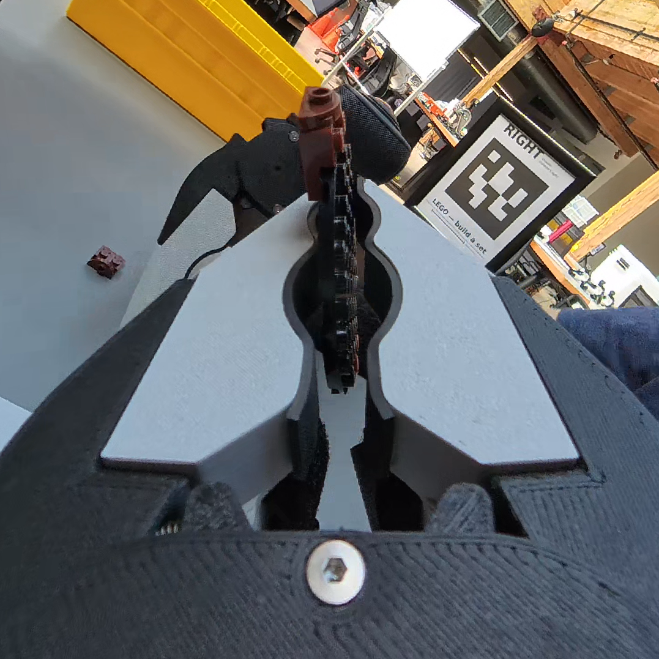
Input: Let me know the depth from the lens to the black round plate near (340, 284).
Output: ~10.8 cm
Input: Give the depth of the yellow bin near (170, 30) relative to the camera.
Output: ~45.0 cm
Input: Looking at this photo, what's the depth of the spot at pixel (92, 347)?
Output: ~26.4 cm
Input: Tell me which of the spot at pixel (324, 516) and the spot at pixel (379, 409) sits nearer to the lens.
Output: the spot at pixel (379, 409)
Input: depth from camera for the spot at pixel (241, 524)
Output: ~6.4 cm
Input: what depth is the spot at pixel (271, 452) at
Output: ~7.6 cm
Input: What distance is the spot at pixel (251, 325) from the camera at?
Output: ~8.8 cm
